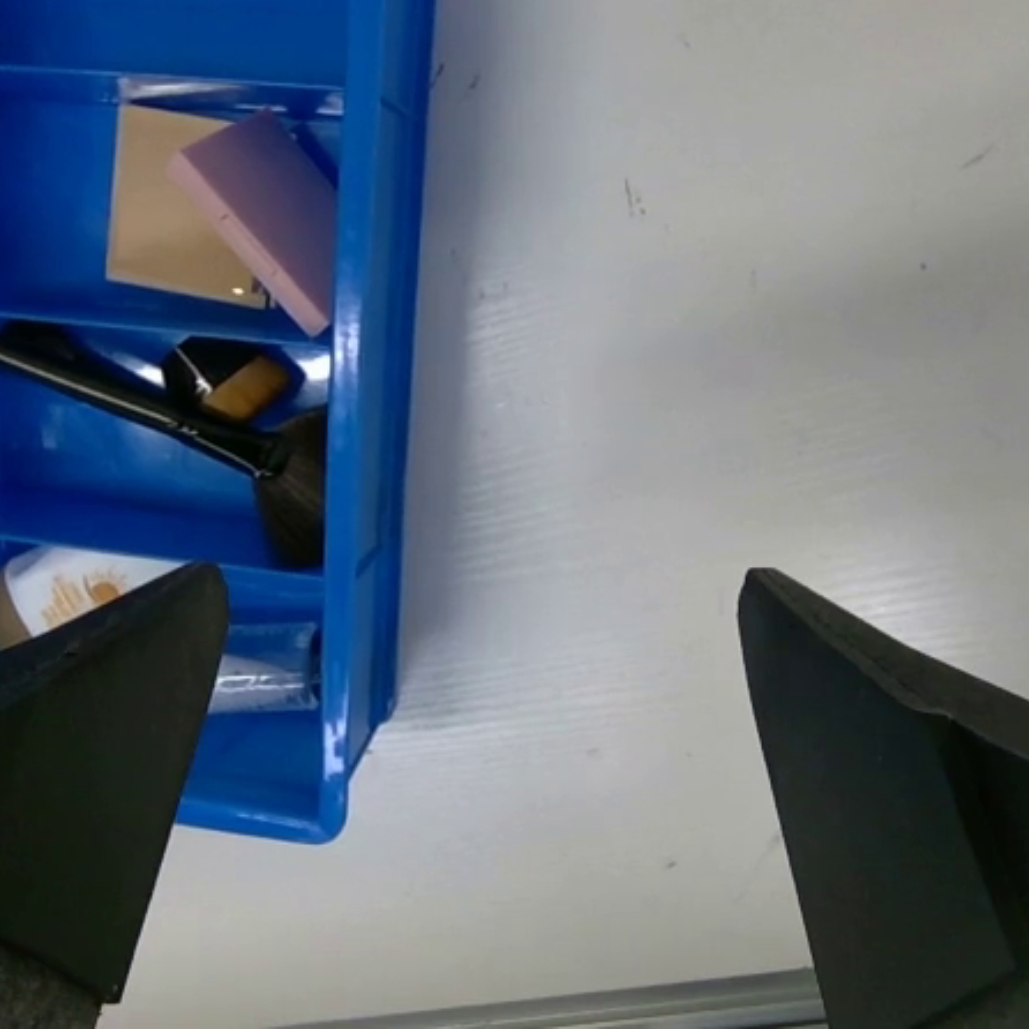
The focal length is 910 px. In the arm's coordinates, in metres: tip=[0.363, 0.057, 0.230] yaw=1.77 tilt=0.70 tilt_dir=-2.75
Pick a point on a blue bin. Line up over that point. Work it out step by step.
Blue bin: pixel (3, 19)
Spot straight below the gripper: (591, 418)
Offset right in the image: about -0.233 m
Offset up in the image: about 0.156 m
Image right, in the arm's axes = (cos(yaw), sin(yaw)) = (cos(1.77), sin(1.77)) = (-0.198, 0.980)
Image up, in the arm's axes = (-sin(yaw), cos(yaw)) = (-0.980, -0.198)
Move = offset right * image right + offset up * image up = -0.233 * (-0.198, 0.980) + 0.156 * (-0.980, -0.198) = (-0.107, -0.259) m
Goal = tip + move = (0.363, 0.057) + (-0.107, -0.259) = (0.256, -0.202) m
Distance to move = sqrt((-0.107)^2 + (-0.259)^2) = 0.280 m
Lined up before the move (within 0.02 m)? 0.280 >= 0.02, so no
